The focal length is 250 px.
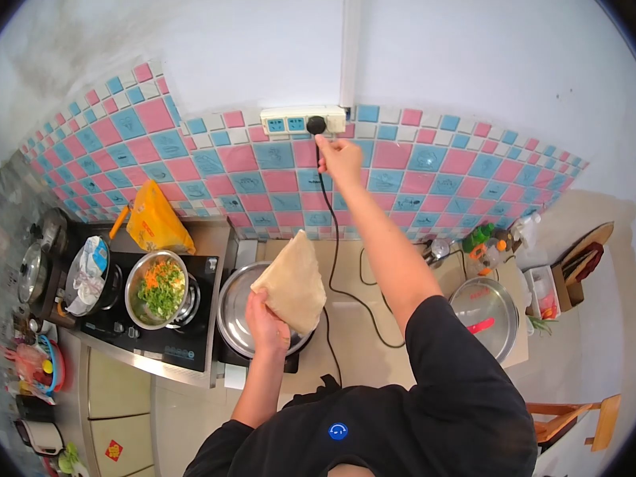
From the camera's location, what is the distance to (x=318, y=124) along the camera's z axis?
0.45 metres

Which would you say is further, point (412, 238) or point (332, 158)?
point (412, 238)

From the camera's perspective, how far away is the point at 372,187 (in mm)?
711

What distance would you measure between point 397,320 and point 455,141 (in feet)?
1.55

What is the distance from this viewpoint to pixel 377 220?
1.263ft

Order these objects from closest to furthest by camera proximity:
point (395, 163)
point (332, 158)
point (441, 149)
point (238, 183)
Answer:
point (332, 158)
point (441, 149)
point (395, 163)
point (238, 183)

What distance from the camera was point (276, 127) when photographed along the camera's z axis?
0.47 metres

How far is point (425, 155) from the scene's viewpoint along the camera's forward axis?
57.4cm

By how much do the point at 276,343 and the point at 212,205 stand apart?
2.019 feet

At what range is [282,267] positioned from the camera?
41.4 centimetres

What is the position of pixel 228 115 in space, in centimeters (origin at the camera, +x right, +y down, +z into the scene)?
(-20.0, -27.9, 47.3)

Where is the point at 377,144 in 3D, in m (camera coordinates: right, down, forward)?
(0.147, -0.231, 0.558)

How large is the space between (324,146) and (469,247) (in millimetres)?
968

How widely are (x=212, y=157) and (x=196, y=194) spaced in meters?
0.20

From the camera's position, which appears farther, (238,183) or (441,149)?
(238,183)

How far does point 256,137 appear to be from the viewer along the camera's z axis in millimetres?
535

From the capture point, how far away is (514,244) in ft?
3.41

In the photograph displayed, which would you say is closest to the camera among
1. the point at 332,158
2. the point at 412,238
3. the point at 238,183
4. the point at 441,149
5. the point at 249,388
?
the point at 249,388

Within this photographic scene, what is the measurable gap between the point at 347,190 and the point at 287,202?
0.42m

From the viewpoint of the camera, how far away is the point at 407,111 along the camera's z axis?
18.15 inches

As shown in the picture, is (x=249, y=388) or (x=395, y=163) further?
(x=395, y=163)

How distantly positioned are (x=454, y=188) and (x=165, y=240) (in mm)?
981

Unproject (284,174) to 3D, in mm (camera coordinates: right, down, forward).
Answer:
(-91, -178, 657)
